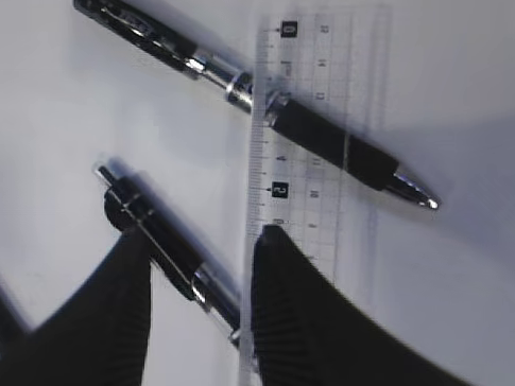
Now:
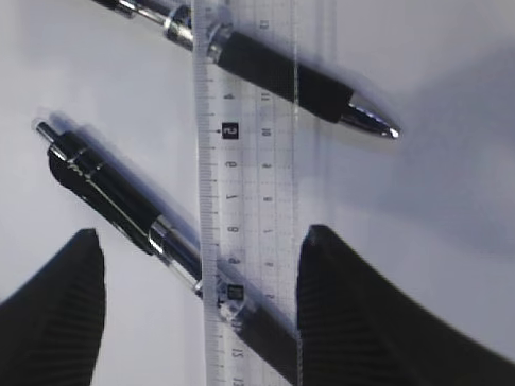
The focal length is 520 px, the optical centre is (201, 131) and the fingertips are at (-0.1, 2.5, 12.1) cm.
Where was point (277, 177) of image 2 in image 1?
[322, 237]
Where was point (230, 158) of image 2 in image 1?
[278, 216]
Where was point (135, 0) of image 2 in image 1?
[202, 65]
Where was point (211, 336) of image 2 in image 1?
out of view
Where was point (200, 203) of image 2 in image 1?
[244, 256]
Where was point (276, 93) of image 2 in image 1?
[326, 159]
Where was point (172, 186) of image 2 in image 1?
[217, 237]
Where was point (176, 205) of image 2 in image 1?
[220, 256]
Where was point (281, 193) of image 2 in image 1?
[324, 253]
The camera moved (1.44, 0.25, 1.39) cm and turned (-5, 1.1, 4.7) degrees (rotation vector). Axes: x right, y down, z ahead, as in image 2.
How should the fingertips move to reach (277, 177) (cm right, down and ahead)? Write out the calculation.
Match in image 1: (322, 237)
Lens distortion: small
Without the rotation = (322, 237) rotated by (5, -1.1, -4.7) degrees = (316, 181)
Parallax in x = 316 - 277 = 39 px
Pixels from centre = 316 - 201 = 115 px
Depth = (focal length * move right - pixels from centre * move ahead) / parallax = (520 * 1.44 - 115 * 1.39) / 39 = (748.8 - 159.85) / 39 = 588.95 / 39 = 15.1 cm
Right of the camera = (x - centre x) * depth / focal length = (277 - 201) * 15.1 / 520 = 2.2 cm
Down from the camera = (y - centre y) * depth / focal length = (177 - 131) * 15.1 / 520 = 1.3 cm
Offset = (right, down, depth) - fingertips = (2.2, 1.3, 15.1) - (-0.1, 2.5, 12.1) = (2.3, -1.2, 3.0) cm
Between the fingers? no
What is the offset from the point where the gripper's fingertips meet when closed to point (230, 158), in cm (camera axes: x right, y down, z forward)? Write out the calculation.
Match in image 1: (278, 216)
Lens distortion: small
Without the rotation = (278, 216) rotated by (5, -1.1, -4.7) degrees = (272, 164)
Parallax in x = 272 - 230 = 42 px
Pixels from centre = 272 - 201 = 71 px
Depth = (focal length * move right - pixels from centre * move ahead) / parallax = (520 * 1.44 - 71 * 1.39) / 42 = (748.8 - 98.69) / 42 = 650.11 / 42 = 15.5 cm
Right of the camera = (x - centre x) * depth / focal length = (230 - 201) * 15.5 / 520 = 0.9 cm
Down from the camera = (y - centre y) * depth / focal length = (158 - 131) * 15.5 / 520 = 0.8 cm
Offset = (right, down, depth) - fingertips = (0.9, 0.8, 15.5) - (-0.1, 2.5, 12.1) = (1.0, -1.7, 3.4) cm
Between the fingers? no
